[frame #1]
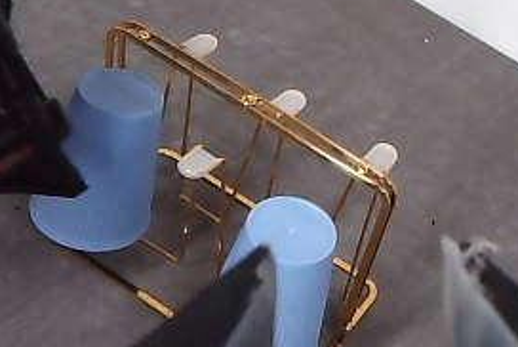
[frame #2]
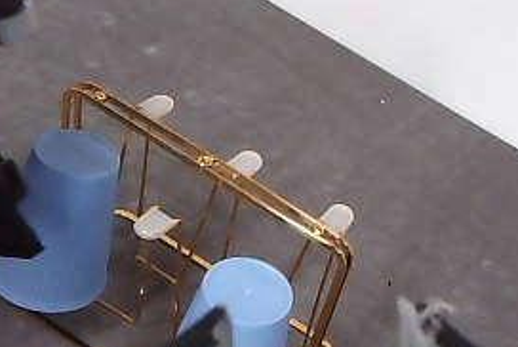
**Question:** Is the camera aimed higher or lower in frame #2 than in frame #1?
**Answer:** Higher

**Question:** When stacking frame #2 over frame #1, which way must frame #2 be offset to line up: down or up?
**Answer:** Up

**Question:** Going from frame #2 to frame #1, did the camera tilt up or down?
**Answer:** Down

